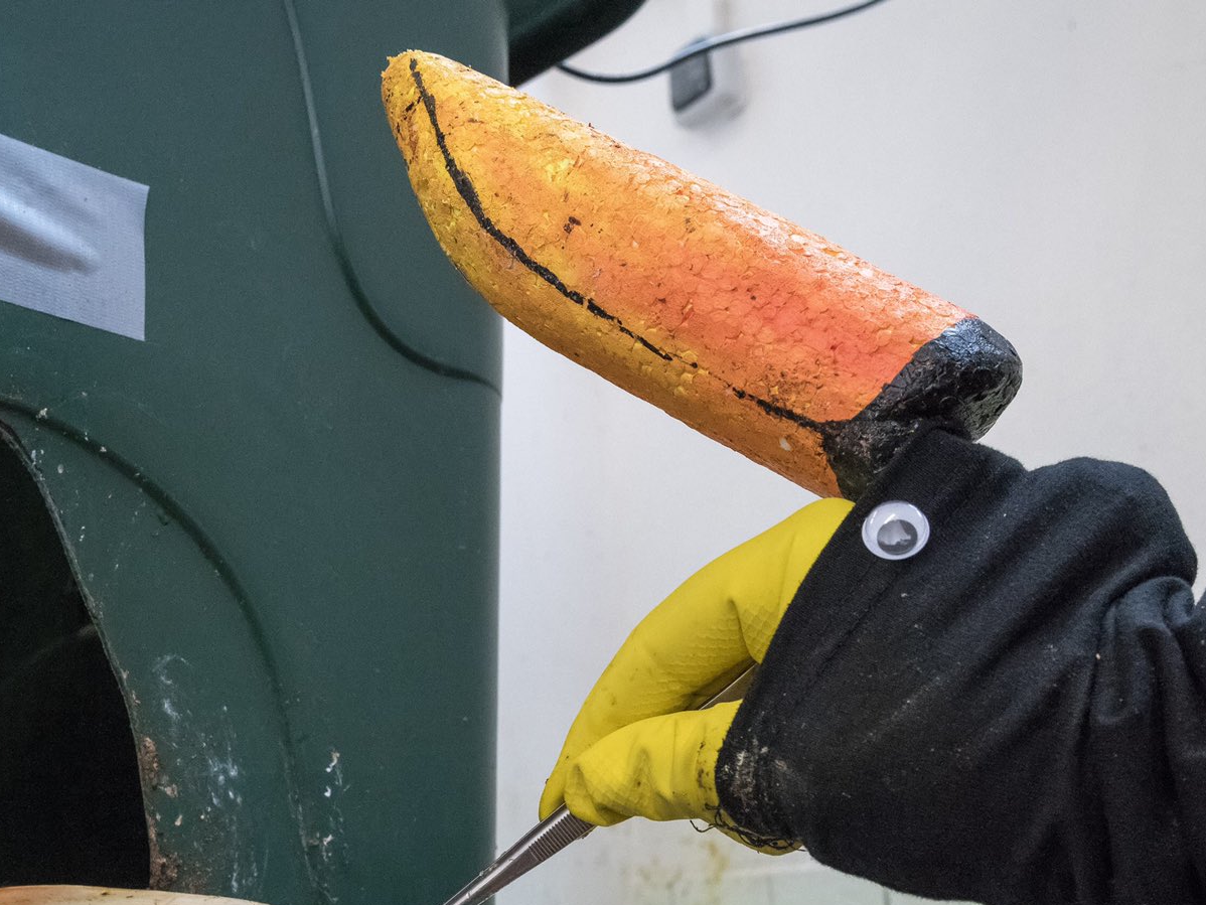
Any idea how far the metal forceps near 528,854 is from the surface at 1081,550? [cm]
Answer: The Euclidean distance from the metal forceps near 528,854 to the surface at 1081,550 measures 19.7 cm.
Less than 90 cm between the lens and the orange and yellow puppet beak near 688,287?
Answer: yep
Estimate depth: the metal forceps. [cm]
Answer: The distance between the lens and the metal forceps is 52.1 cm.
So how far away from us is the yellow rubber glove in this picture? [cm]
Answer: Seen from the camera, the yellow rubber glove lies at a depth of 48.6 cm.
